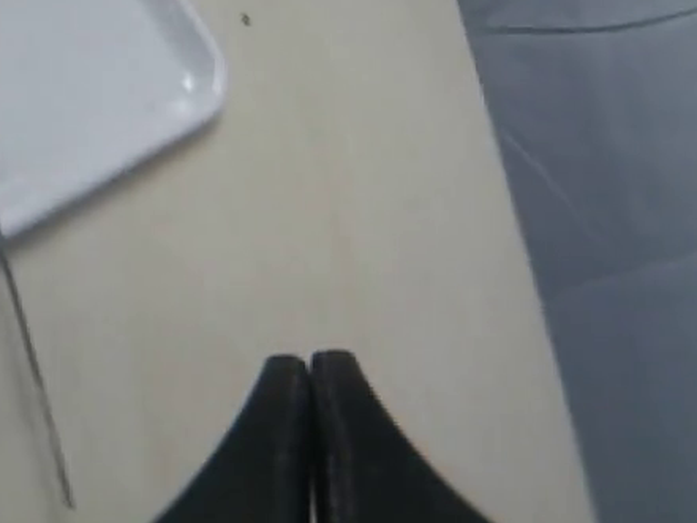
[request] I want to know how far the point at (95,233) is from the camera.
[reply] Roughly 30.8 centimetres
[request] the point at (468,482) vs the point at (73,463), which is further away
[reply] The point at (468,482)
[request] What's the range from the camera to the point at (563,362)?
[reply] Roughly 66.1 centimetres
[request] How far back from the lens is the point at (689,515)?
[reply] Roughly 59.8 centimetres
[request] I want to know how far the point at (106,462) is from the camera.
[reply] Roughly 28.9 centimetres
[request] Estimate how far from the lens the point at (229,356) is.
[reply] Roughly 33.8 centimetres
